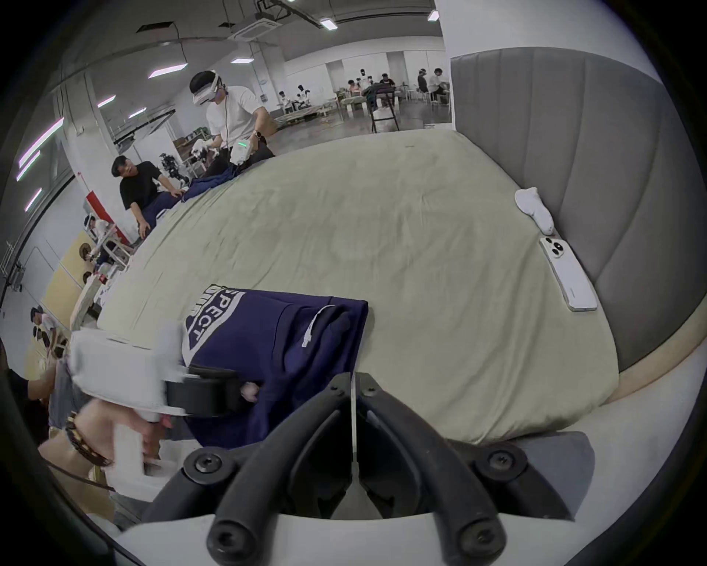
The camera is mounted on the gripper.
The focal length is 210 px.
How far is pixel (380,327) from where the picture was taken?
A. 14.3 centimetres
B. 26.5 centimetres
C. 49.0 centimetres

B

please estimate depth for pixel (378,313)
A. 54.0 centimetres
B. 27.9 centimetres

B

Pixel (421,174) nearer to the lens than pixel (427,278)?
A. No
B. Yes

A

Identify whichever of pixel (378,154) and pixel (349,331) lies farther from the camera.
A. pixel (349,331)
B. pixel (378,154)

B

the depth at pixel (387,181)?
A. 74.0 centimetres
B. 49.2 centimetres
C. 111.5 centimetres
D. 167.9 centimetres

B

